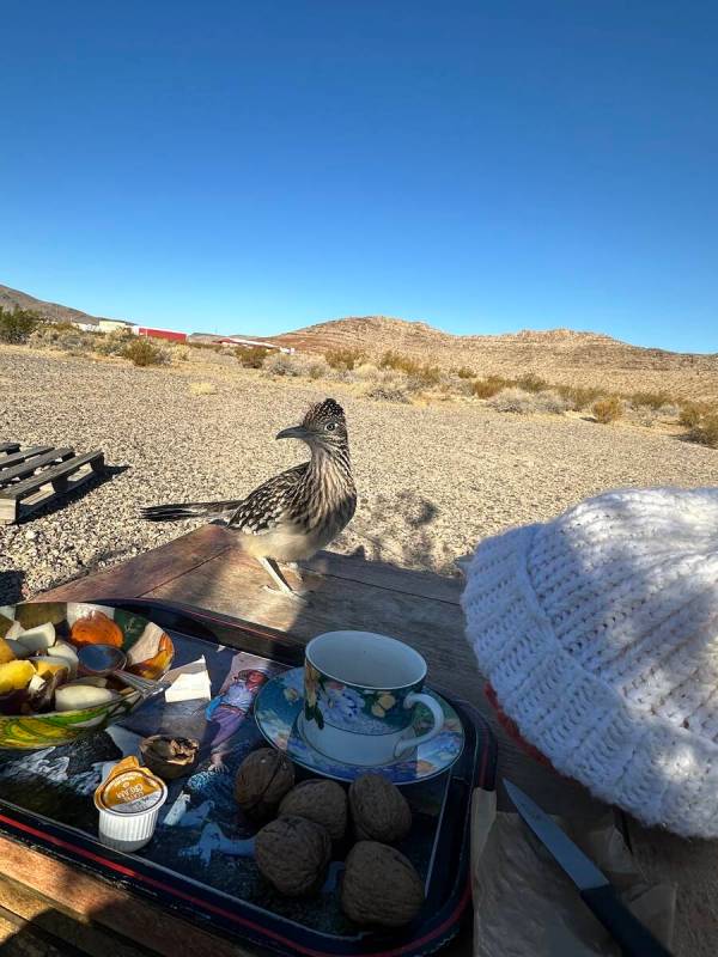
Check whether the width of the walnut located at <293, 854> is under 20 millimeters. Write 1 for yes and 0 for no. 0
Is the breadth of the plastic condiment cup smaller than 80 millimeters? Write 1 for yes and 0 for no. 1
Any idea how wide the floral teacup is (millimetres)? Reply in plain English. About 93 millimeters, judging by the image.
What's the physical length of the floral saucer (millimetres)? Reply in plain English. 141 millimeters end to end.
